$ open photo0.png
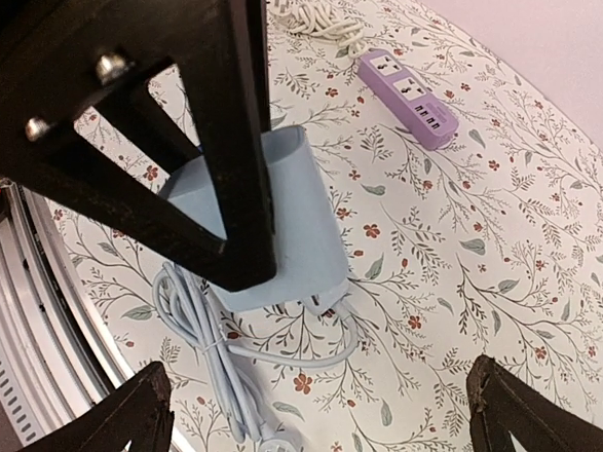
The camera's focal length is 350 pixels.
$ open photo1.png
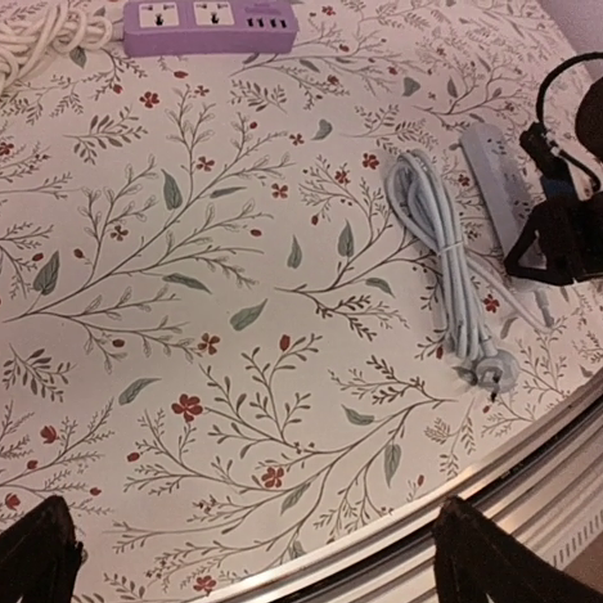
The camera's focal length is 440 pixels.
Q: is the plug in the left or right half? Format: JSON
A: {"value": "right"}
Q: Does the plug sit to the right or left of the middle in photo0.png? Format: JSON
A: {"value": "right"}
